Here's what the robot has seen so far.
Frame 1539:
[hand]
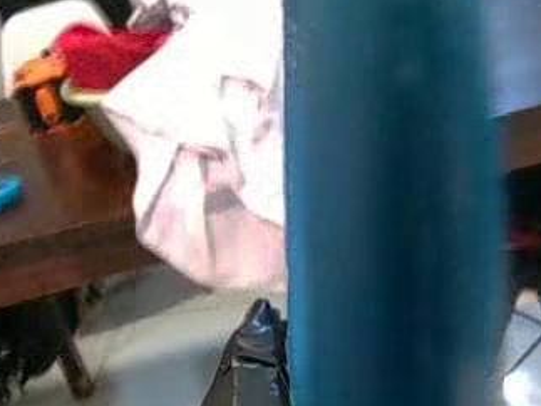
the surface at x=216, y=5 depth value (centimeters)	72.6
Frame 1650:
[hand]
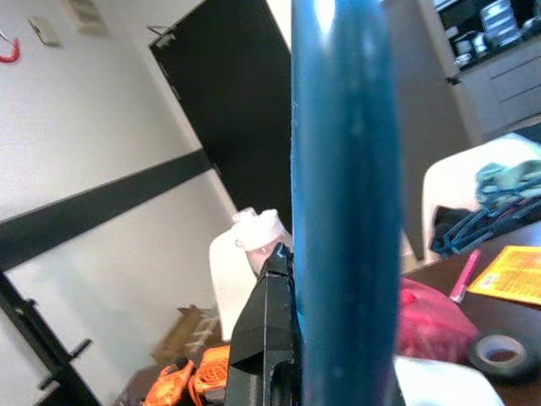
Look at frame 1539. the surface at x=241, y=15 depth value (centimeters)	70.0
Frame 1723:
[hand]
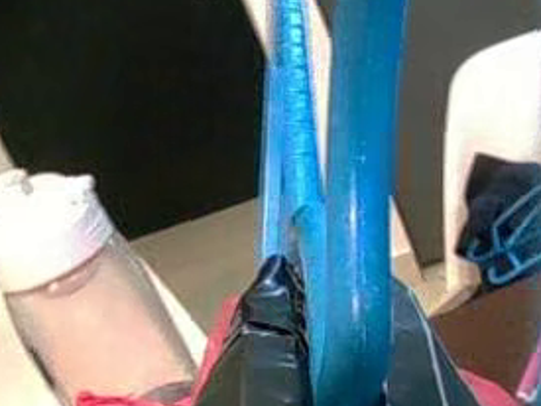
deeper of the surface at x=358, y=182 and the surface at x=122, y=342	surface at x=122, y=342
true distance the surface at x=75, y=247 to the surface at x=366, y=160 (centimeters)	35.3
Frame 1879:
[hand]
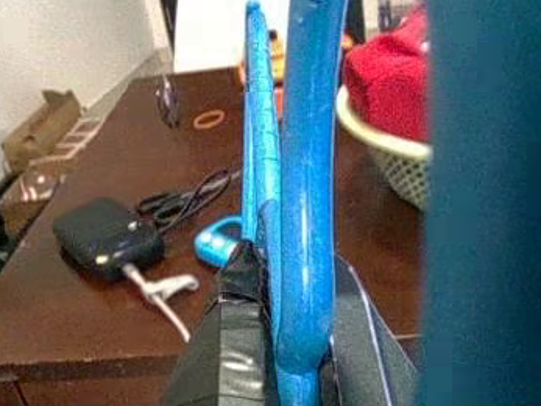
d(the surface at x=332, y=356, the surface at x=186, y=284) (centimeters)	45.7
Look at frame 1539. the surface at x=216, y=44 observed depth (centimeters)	67.6
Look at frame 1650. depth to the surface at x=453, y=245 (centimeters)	77.2
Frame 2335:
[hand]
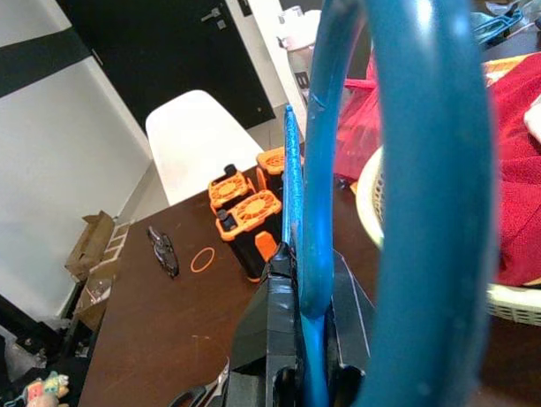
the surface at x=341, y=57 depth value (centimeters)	6.1
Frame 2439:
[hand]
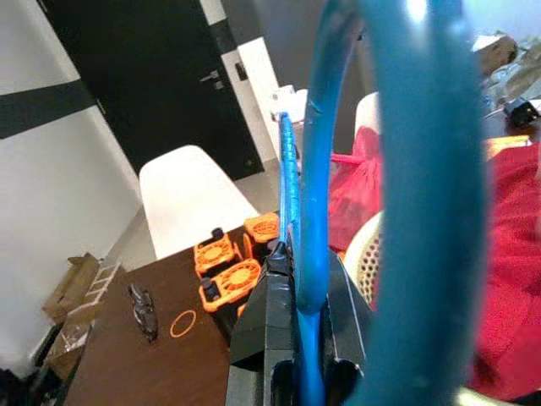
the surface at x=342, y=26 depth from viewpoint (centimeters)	5.9
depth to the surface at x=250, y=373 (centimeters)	6.2
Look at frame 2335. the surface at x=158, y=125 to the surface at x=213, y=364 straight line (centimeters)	94.4
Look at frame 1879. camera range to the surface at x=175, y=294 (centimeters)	52.2
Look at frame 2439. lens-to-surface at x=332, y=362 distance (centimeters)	6.2
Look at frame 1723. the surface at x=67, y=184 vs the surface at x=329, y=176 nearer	surface at x=329, y=176
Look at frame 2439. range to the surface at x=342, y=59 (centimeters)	6.4
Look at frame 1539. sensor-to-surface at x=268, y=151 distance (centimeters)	63.7
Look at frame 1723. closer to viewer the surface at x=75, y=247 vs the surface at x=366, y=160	surface at x=366, y=160
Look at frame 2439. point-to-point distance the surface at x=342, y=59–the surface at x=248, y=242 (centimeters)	44.8
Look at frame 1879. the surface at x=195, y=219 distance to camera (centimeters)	62.1
